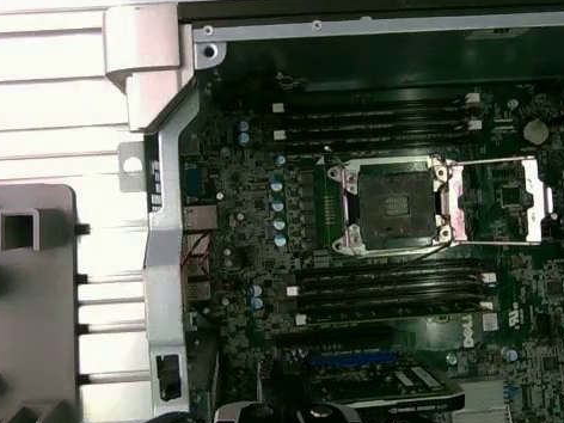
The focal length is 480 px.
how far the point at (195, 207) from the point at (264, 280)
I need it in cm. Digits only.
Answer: 8.0
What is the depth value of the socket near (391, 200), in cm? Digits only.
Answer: 36.9
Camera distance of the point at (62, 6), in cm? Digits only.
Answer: 36.6
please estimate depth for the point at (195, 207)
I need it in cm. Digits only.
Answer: 32.9
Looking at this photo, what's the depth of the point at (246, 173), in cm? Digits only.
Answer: 36.2
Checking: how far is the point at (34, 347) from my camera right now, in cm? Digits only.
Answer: 36.1
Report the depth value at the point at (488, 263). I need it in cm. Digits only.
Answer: 37.8
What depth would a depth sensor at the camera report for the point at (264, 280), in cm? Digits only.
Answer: 36.3
